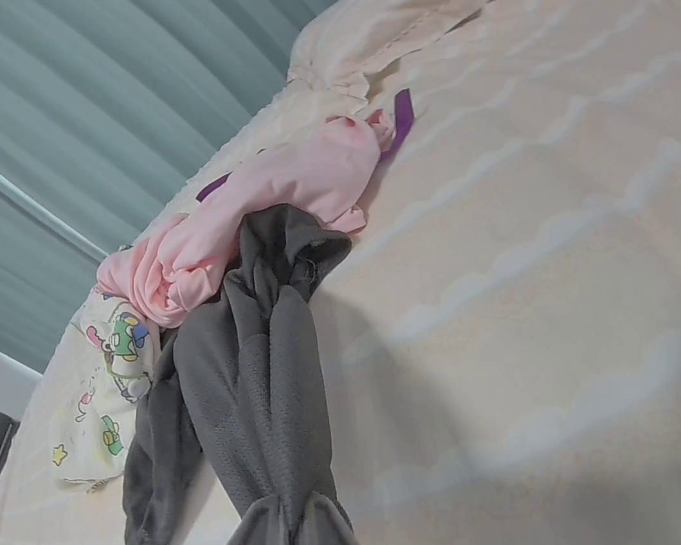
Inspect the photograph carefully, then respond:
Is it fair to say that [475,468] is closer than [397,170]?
Yes

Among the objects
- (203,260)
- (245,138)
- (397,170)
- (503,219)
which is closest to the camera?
(503,219)

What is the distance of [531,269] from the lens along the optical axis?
0.151 metres

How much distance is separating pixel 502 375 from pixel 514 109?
20.5 cm

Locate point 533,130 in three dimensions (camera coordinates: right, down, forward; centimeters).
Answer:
(13.0, -9.6, 20.8)

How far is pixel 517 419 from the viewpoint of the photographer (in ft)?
0.372

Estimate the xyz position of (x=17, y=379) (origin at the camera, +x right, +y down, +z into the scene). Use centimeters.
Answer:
(-254.2, 77.2, 178.5)

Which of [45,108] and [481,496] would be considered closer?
[481,496]

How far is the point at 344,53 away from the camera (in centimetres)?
42.8

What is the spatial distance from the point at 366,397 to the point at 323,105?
18.22 inches

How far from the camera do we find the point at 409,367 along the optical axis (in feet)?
0.514

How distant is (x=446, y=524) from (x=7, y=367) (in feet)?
10.427

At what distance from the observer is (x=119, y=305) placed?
0.270 meters

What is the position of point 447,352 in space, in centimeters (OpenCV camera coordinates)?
(5.0, 3.6, 15.0)

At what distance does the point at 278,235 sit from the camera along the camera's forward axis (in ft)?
0.800

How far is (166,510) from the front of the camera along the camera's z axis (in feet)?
0.514

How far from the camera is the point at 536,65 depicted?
253 mm

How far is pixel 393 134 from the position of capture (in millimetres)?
304

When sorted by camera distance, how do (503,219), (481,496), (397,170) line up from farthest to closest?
(397,170), (503,219), (481,496)

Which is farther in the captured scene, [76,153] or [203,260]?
[76,153]

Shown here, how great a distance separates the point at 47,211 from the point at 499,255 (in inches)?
77.10

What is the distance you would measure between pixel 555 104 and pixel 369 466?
260 millimetres

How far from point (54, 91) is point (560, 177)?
1.724m
